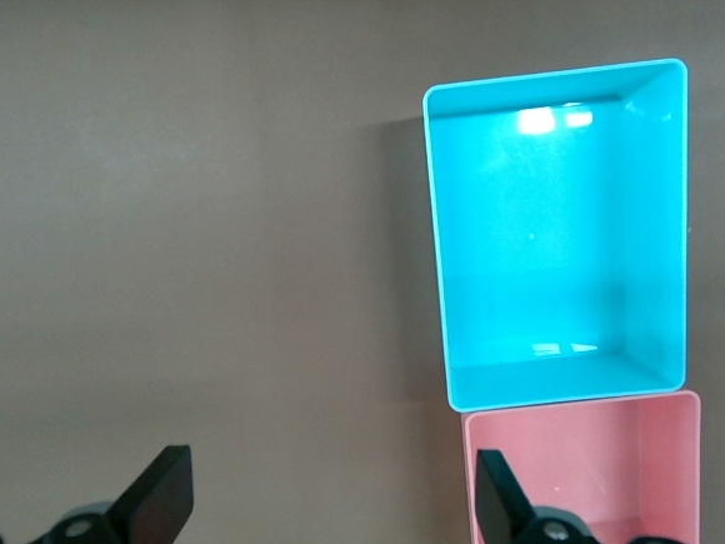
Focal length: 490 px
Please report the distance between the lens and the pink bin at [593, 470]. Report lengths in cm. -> It's roughly 60.3 centimeters from the lens.
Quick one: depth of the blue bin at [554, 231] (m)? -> Around 0.562 meters.
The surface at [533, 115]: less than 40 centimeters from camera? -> no
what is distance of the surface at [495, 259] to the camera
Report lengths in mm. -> Roughly 569 millimeters from the viewpoint.
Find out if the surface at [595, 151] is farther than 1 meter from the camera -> no
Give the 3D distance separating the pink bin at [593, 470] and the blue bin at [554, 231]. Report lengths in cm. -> 31.2 centimeters or so.
